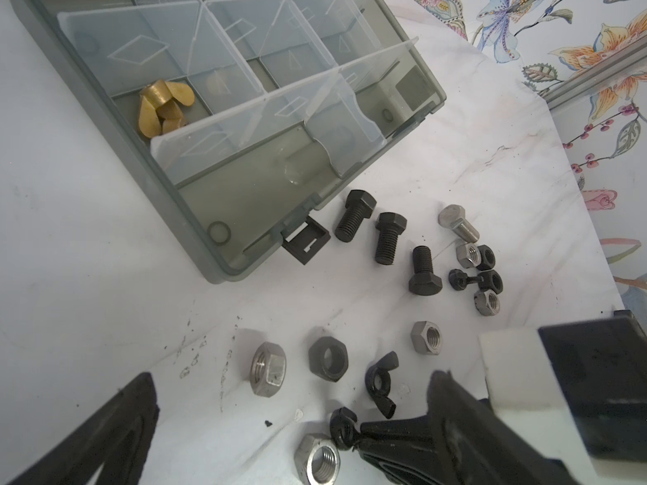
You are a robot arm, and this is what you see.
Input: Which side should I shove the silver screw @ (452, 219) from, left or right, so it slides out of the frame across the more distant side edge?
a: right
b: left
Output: a: right
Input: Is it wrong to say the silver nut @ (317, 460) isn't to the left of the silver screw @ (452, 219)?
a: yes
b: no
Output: a: yes
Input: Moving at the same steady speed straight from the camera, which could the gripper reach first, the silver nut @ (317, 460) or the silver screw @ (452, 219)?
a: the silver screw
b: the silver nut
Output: b: the silver nut
